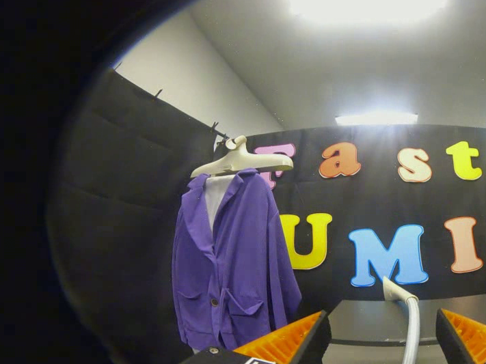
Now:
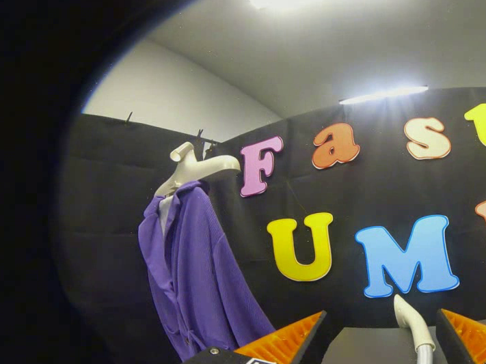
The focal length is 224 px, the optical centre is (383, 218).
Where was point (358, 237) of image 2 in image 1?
[351, 236]
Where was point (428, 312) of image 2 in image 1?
hidden
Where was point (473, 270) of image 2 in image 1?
[439, 269]
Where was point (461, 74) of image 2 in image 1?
[451, 107]
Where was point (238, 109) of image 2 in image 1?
[246, 108]
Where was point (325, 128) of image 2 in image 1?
[334, 144]
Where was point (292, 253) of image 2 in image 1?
[292, 244]
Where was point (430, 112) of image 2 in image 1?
[419, 143]
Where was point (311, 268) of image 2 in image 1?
[307, 258]
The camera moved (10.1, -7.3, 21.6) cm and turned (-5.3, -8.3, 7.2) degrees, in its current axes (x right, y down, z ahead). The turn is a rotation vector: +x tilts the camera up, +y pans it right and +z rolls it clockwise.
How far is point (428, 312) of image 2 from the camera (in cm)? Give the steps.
In image 1: hidden, so can't triangulate
Depth by eye ≈ 72.6 cm
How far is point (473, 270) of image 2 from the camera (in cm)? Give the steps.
In image 1: (439, 269)
Lens distortion: too large to triangulate
Depth by eye ≈ 70.3 cm
